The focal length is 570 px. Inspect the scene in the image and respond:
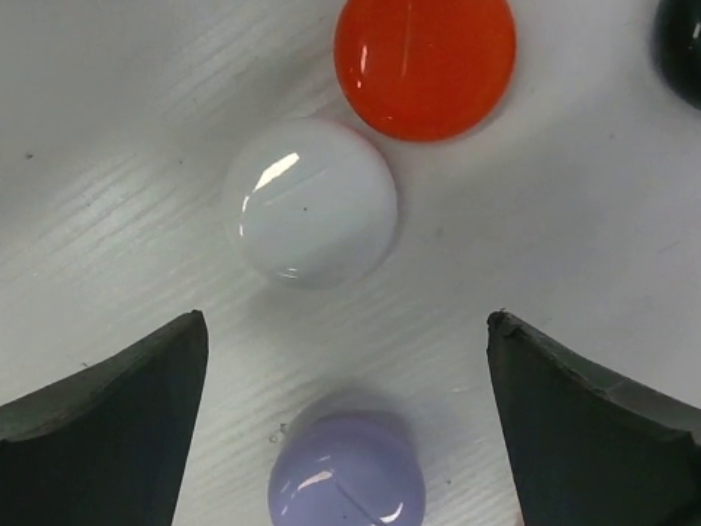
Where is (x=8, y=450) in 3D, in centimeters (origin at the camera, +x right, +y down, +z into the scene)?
(-3.9, 2.1, 6.4)

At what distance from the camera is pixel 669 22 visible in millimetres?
150

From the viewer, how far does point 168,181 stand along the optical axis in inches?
6.82

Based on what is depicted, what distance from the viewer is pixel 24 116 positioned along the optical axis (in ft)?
0.560

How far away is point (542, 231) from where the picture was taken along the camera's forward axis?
173 mm

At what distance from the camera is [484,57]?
147 mm

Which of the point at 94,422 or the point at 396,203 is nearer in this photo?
the point at 94,422

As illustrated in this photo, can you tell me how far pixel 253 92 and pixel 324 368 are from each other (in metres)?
0.088

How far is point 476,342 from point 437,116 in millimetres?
72

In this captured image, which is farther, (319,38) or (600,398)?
(319,38)

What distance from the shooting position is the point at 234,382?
7.27 inches

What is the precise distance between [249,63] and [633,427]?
13.9cm

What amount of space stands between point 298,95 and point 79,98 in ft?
0.216

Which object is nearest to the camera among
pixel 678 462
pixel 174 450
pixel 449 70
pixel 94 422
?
pixel 678 462

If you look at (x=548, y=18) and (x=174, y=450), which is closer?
(x=174, y=450)

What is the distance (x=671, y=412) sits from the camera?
8.2 centimetres

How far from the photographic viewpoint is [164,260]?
178 mm

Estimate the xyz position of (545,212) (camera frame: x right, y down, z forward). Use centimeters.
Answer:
(5.9, -1.5, 17.2)

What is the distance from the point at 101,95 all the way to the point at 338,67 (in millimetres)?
73

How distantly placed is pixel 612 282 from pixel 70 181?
17.0 cm

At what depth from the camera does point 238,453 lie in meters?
0.189

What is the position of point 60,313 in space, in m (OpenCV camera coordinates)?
(-0.093, 0.016, 0.182)

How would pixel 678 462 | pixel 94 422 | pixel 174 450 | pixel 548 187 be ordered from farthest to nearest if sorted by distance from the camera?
1. pixel 548 187
2. pixel 174 450
3. pixel 94 422
4. pixel 678 462
